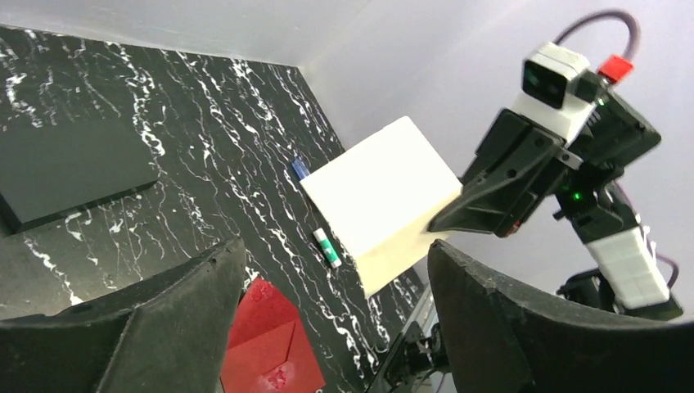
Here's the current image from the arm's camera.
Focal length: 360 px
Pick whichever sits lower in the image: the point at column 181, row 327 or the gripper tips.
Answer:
In the image, the point at column 181, row 327 appears lower than the gripper tips.
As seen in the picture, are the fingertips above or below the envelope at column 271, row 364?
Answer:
In the picture, the fingertips are above the envelope at column 271, row 364.
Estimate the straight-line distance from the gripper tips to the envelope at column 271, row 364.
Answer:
Estimated at 42.2 centimeters.
